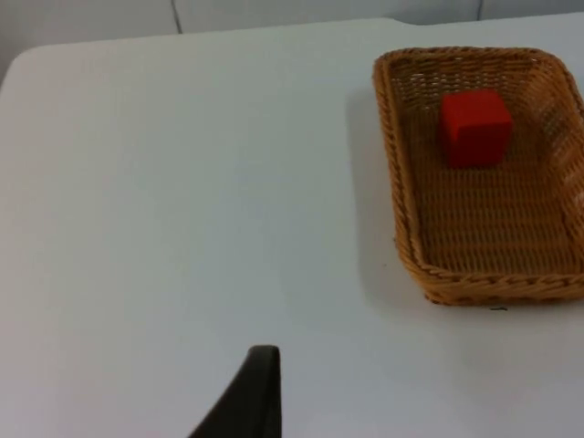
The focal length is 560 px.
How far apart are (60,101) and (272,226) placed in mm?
306

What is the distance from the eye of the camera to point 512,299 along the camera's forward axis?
0.449 metres

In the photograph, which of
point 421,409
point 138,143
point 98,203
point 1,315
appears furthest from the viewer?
point 138,143

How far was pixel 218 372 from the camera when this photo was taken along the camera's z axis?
41.6 cm

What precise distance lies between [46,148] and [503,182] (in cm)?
45.2

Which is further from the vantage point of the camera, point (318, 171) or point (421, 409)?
point (318, 171)

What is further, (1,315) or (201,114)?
(201,114)

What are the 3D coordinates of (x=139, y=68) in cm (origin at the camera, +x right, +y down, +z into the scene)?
(-18.6, -19.0, 67.0)

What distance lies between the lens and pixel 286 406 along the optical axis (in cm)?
39.8

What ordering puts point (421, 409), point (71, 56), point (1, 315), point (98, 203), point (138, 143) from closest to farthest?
point (421, 409), point (1, 315), point (98, 203), point (138, 143), point (71, 56)

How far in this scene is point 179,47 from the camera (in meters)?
0.697

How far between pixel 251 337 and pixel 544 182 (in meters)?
0.300

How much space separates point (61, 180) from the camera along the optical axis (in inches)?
21.68

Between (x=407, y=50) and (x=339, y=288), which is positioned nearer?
(x=339, y=288)

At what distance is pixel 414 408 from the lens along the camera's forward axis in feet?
1.298

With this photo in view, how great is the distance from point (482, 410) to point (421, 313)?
84 millimetres

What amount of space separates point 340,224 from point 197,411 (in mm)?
203

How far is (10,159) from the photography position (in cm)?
57.2

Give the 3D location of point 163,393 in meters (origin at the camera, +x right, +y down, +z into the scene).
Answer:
(-0.095, 0.119, 0.407)

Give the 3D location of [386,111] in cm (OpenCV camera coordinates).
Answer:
(8.2, -10.6, 50.7)

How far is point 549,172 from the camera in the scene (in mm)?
519

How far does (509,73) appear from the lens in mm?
568

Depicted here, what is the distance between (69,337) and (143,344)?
0.194ft
